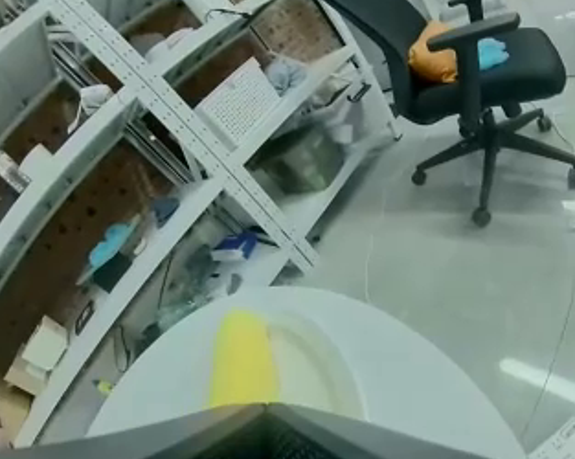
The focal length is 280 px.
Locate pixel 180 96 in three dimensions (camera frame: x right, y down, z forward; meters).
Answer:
(-0.547, -0.715, 1.366)

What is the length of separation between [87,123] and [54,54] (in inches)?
29.92

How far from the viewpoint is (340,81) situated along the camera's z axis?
1.421 metres

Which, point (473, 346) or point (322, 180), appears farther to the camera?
point (322, 180)

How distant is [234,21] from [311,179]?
68.8cm

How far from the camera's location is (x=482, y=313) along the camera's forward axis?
0.656 metres

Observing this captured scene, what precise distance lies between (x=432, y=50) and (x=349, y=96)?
602 mm

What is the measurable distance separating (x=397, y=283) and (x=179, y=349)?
2.538 ft

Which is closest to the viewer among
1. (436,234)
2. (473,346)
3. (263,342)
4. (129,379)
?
(263,342)

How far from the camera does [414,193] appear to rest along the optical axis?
1.142m

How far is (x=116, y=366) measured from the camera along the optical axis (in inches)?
45.76

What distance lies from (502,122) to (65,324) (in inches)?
83.68

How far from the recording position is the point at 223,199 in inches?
59.00

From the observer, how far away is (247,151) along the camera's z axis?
98.6 cm

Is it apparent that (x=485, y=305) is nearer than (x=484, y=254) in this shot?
Yes

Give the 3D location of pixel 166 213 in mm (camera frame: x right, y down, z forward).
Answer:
(-424, -62, 930)

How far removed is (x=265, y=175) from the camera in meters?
1.336

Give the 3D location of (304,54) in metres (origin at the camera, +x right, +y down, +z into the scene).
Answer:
(0.126, -1.233, 1.835)

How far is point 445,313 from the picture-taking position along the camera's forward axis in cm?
72.0

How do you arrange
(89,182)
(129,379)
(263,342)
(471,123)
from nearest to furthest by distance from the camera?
1. (263,342)
2. (129,379)
3. (471,123)
4. (89,182)

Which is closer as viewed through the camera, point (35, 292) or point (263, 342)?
point (263, 342)

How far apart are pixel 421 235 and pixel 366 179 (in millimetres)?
538

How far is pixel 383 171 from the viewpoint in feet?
4.552
